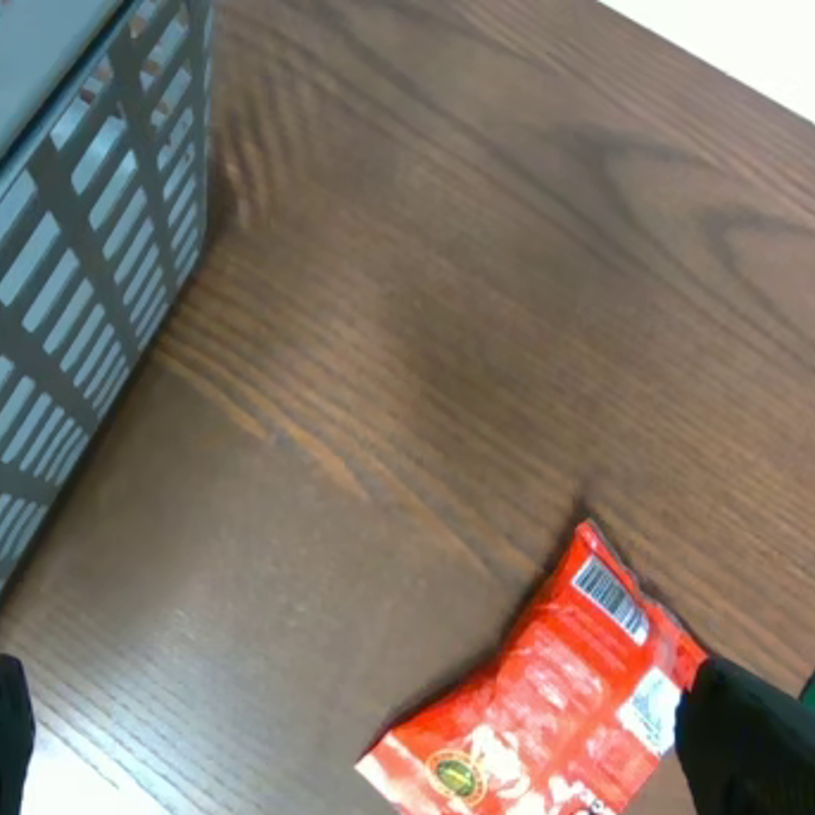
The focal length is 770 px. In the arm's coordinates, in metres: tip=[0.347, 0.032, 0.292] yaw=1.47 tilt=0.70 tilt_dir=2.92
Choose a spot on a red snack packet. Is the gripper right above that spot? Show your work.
Red snack packet: pixel (512, 771)
Going straight down, the gripper lands at: (283, 638)
Error right in the image ~ 0.106 m
Error up in the image ~ -0.059 m
Image right, in the arm's axes = (cos(yaw), sin(yaw)) = (cos(1.47), sin(1.47)) = (0.101, 0.995)
Image up, in the arm's axes = (-sin(yaw), cos(yaw)) = (-0.995, 0.101)
Move = error right * image right + error up * image up = 0.106 * (0.101, 0.995) + (-0.059) * (-0.995, 0.101) = (0.069, 0.100) m
Target = tip + move = (0.347, 0.032) + (0.069, 0.100) = (0.416, 0.132) m
Length of the move = sqrt(0.069**2 + 0.100**2) = 0.121 m
Lined up (within 0.02 m)? 0.121 >= 0.02, so no
